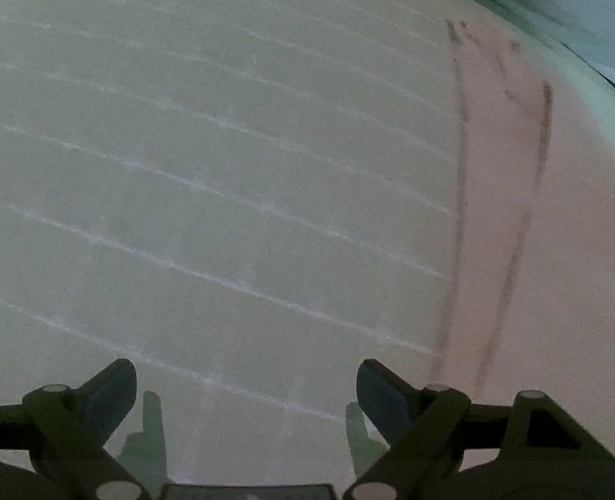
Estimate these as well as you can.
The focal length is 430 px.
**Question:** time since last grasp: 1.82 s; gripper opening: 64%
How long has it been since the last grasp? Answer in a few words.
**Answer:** 1.82 s

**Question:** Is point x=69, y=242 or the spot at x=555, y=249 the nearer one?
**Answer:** point x=69, y=242

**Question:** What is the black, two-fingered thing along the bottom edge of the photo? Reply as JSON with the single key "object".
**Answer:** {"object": "gripper"}

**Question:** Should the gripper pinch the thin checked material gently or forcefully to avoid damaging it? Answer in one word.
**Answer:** Gently

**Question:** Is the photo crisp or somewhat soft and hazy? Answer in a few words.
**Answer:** Somewhat soft and hazy

